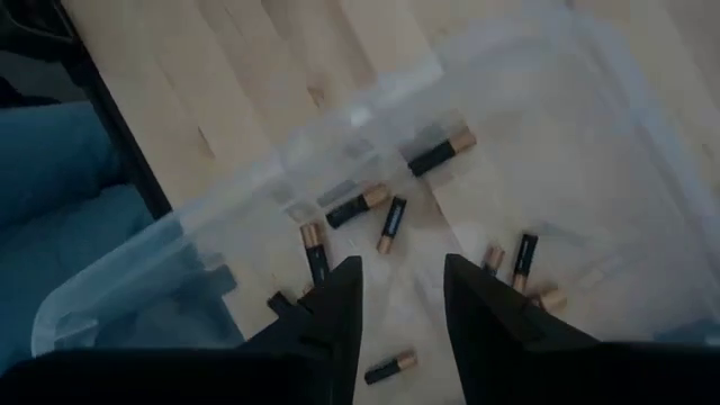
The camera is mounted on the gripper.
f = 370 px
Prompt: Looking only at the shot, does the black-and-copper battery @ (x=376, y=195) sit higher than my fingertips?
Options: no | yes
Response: yes

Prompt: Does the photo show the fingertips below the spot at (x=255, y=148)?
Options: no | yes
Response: yes

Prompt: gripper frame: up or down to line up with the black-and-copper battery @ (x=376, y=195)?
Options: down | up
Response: down

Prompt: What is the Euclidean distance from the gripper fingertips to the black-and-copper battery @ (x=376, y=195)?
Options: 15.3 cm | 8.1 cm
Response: 15.3 cm

